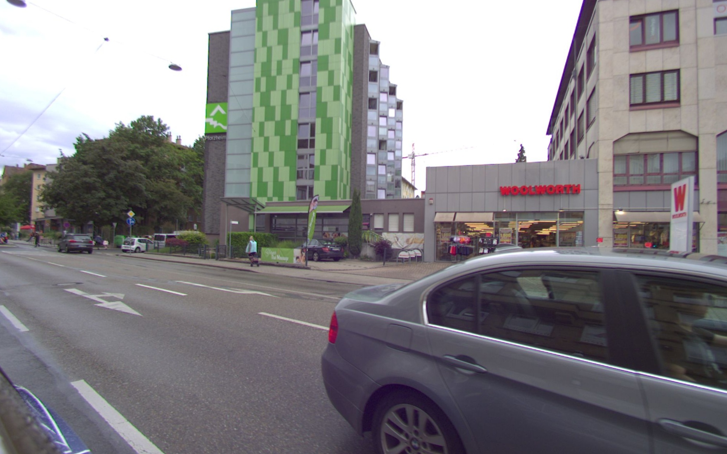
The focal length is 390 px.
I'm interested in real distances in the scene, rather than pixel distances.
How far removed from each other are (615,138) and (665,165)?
8.50ft

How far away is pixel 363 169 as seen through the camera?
36498mm

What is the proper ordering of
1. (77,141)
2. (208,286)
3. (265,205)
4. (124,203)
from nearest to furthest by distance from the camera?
(208,286), (265,205), (124,203), (77,141)

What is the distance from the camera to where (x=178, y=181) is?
64.6 m

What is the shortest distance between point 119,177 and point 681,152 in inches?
2137

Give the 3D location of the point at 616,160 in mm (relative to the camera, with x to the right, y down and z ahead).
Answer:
(13315, -3406, 20555)

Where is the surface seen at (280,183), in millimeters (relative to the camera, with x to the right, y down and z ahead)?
(-7162, -3610, 33097)

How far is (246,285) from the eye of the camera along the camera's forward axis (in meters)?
12.2

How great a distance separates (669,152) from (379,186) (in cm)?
2627

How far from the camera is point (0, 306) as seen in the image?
304 inches

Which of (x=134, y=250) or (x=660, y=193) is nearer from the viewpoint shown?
(x=660, y=193)

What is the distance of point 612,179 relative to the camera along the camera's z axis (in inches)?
793

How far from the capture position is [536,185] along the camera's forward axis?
21320mm

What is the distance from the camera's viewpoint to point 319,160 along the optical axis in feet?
106

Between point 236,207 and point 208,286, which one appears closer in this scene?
point 208,286

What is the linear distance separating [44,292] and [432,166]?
19.3m

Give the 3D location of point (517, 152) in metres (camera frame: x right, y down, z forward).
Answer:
(26.65, -12.56, 67.58)

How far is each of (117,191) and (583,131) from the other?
50.5 m

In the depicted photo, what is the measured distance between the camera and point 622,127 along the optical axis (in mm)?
20096

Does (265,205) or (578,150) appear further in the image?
(265,205)

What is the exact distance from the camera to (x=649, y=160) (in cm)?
2005

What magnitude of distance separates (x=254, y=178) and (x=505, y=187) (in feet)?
69.9

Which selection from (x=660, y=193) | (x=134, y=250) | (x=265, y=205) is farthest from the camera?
(x=134, y=250)
